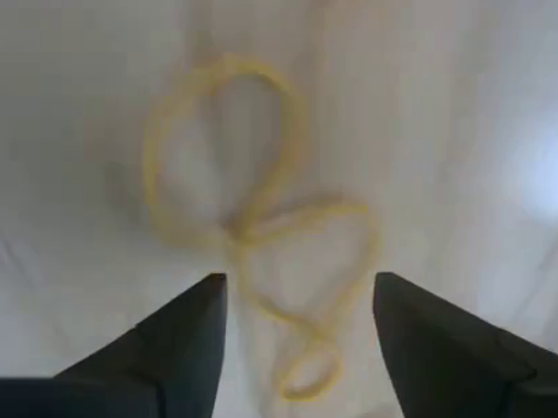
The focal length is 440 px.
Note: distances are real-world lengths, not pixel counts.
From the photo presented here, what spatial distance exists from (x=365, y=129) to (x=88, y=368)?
0.283 feet

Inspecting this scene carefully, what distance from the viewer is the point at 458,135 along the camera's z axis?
0.132 m

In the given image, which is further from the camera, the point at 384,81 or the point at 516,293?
the point at 516,293

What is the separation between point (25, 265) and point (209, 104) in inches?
2.18

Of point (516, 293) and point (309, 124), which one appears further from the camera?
point (516, 293)

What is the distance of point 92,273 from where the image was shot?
10.6cm

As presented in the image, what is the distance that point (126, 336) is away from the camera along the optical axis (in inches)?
2.76

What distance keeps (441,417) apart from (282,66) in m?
0.076

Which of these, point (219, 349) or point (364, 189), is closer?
point (219, 349)

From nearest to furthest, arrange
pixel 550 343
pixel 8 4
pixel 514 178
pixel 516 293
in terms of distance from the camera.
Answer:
1. pixel 8 4
2. pixel 514 178
3. pixel 516 293
4. pixel 550 343

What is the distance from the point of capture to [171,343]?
0.224 feet

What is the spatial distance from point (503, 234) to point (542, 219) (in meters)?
0.019

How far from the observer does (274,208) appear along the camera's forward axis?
4.67 inches

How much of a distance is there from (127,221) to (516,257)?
155 mm

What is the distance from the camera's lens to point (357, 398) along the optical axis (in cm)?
19.3

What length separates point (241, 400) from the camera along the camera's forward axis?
6.29 inches

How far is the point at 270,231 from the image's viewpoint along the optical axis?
122 mm

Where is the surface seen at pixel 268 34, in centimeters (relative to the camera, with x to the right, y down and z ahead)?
(-0.2, -3.7, 9.3)

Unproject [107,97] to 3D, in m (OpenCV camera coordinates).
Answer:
(-0.034, -0.022, 0.087)

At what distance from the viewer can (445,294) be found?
0.577 ft

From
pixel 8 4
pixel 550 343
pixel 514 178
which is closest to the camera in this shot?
pixel 8 4

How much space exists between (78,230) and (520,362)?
89 mm

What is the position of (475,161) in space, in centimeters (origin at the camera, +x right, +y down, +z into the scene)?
(6.1, -1.5, 14.1)
